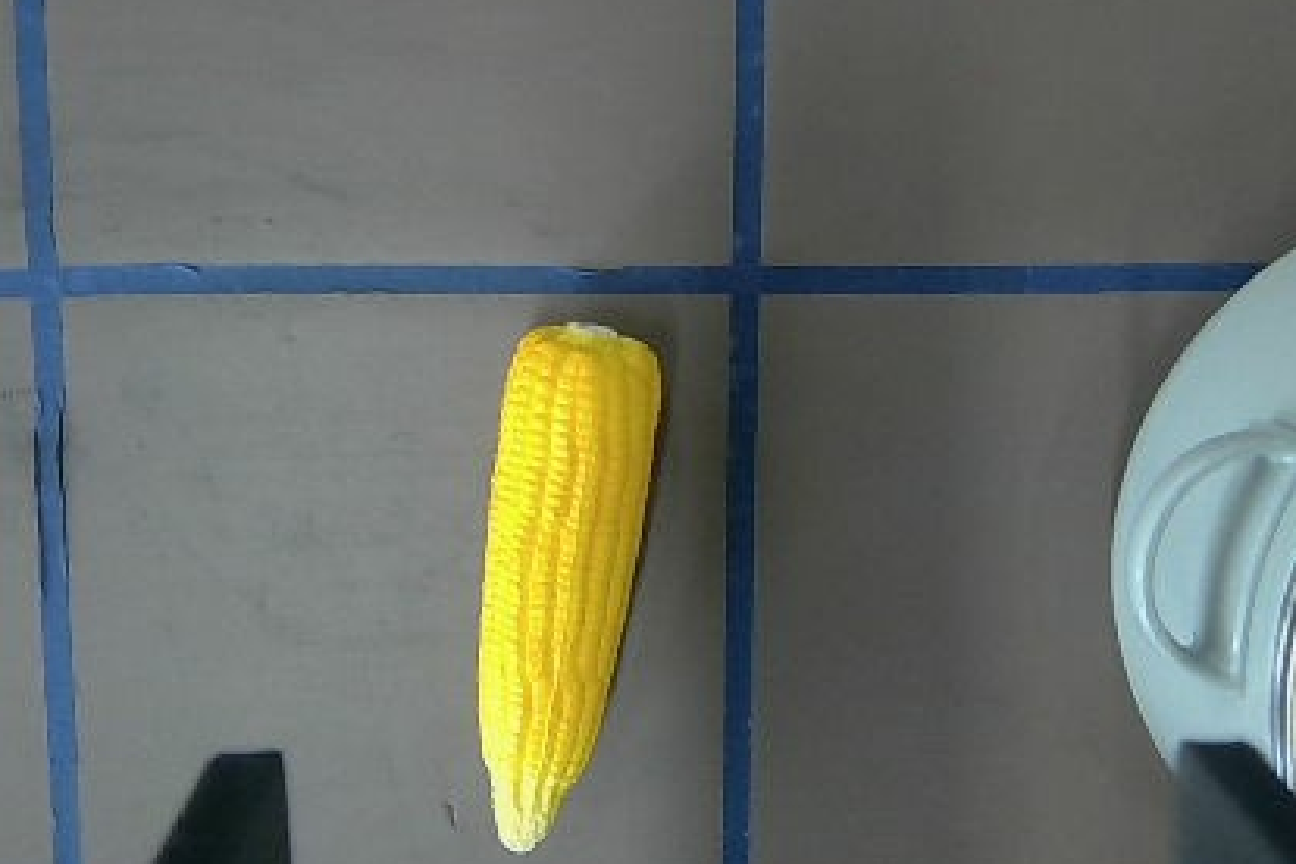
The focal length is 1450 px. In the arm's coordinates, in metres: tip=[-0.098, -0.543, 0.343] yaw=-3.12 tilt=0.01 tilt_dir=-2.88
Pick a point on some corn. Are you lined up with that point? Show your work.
Corn: at (580, 405)
Going straight down, the gripper lands at: (636, 323)
Gap right in the picture ≈ -0.019 m
Gap up in the picture ≈ -0.020 m
Picture right, in the arm's axes = (cos(yaw), sin(yaw)) = (cos(-3.12), sin(-3.12)) = (-1.000, -0.022)
Picture up, in the arm's axes = (-sin(yaw), cos(yaw)) = (0.022, -1.000)
Move = gap right × picture right + gap up × picture up = -0.019 × (-1.000, -0.022) + (-0.020) × (0.022, -1.000) = (0.019, 0.020) m
Goal = tip + move = (-0.098, -0.543) + (0.019, 0.020) = (-0.079, -0.523) m
Length of the move = √(0.019² + 0.020²) = 0.028 m
Lined up (within 0.02 m)? 0.028 ≥ 0.02, so no
